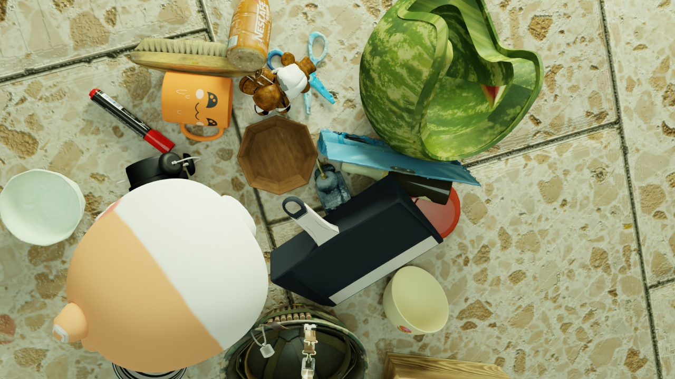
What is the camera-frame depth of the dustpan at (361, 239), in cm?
73.6
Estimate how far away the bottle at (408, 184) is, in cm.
80.7
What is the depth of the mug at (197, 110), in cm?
75.7
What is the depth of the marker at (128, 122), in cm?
76.6
